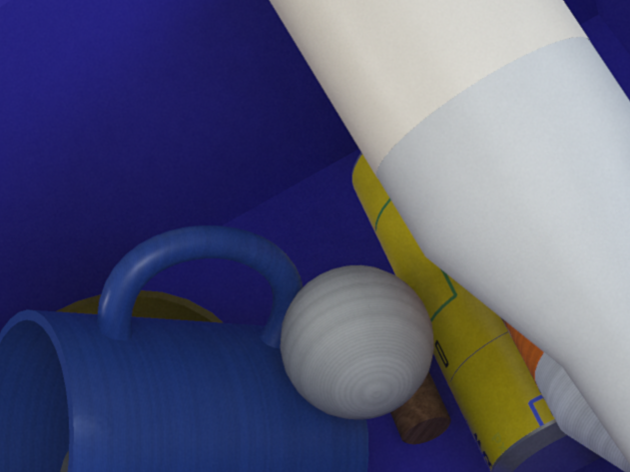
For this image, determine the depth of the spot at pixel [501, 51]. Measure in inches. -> 8.9
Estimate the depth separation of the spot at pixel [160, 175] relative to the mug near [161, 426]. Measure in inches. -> 7.0
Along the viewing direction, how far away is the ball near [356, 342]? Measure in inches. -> 11.5
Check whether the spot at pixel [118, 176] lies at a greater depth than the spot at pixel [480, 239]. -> Yes.
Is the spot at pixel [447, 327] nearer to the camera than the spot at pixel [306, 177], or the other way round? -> spot at pixel [447, 327]
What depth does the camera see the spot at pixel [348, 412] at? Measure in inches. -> 11.9
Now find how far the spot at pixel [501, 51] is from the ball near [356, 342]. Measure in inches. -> 4.0
